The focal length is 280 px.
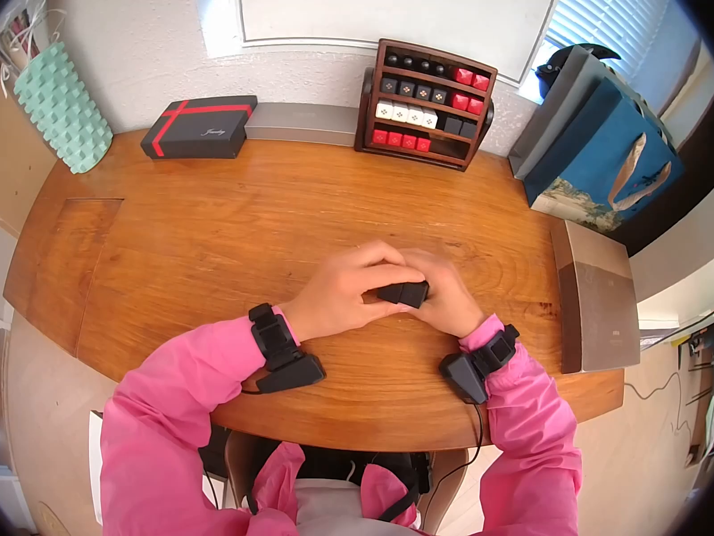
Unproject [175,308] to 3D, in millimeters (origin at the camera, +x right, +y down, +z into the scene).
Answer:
(-231, 53, 294)

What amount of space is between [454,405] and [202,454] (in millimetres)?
521

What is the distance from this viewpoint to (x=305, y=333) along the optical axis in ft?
0.875

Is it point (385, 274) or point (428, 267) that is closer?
point (385, 274)

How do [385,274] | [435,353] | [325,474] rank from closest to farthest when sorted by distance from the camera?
[385,274] → [435,353] → [325,474]

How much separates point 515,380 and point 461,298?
12.0cm

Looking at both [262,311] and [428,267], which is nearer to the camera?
[262,311]

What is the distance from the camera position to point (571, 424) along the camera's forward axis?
23.1cm

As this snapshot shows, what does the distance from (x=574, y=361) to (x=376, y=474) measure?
0.359 metres

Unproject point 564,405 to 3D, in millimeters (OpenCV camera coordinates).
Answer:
(258, 170, 234)

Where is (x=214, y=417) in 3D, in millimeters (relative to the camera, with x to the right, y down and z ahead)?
(-163, 176, 254)

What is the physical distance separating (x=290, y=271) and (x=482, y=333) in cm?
23.8

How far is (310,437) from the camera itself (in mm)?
264

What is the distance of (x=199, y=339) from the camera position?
9.20 inches

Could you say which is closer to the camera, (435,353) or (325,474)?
(435,353)

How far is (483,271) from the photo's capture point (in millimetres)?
362

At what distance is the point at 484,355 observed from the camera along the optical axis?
27.8cm

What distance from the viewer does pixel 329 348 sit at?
0.305 meters

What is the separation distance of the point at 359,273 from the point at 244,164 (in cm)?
28.8

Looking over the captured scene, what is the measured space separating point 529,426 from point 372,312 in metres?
0.238

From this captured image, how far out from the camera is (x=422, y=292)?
281mm

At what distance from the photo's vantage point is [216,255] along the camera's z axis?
1.077ft

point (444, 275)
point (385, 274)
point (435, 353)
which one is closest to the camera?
point (385, 274)
